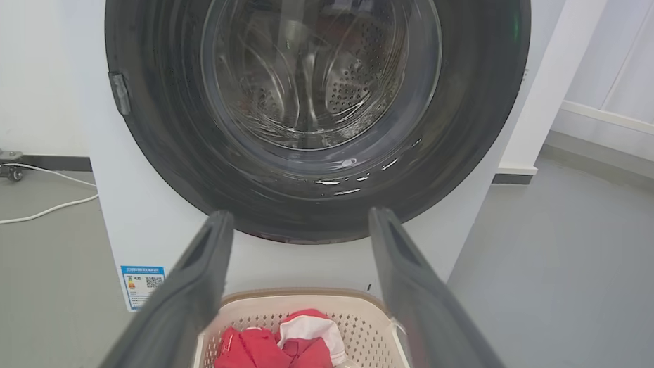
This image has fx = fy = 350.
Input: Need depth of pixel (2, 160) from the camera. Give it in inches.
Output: 38.0in
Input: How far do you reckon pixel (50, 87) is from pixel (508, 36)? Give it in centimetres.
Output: 110.4cm
